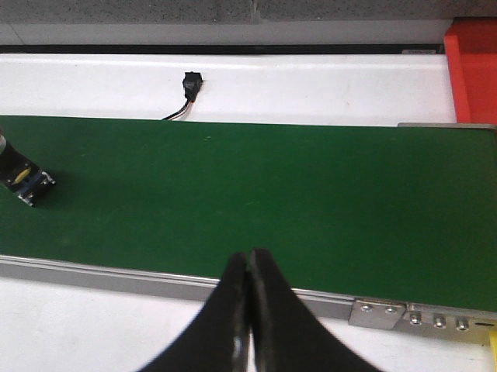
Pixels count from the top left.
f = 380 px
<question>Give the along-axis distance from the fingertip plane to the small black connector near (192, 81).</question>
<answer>15.4 in.</answer>
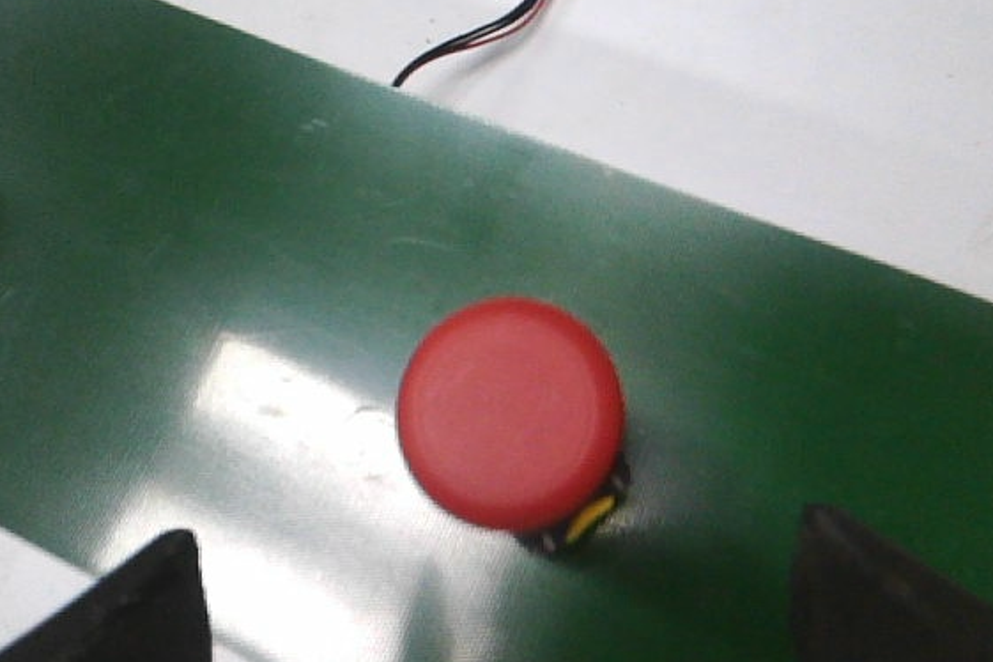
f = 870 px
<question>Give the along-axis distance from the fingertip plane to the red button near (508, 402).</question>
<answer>0.5 in.</answer>
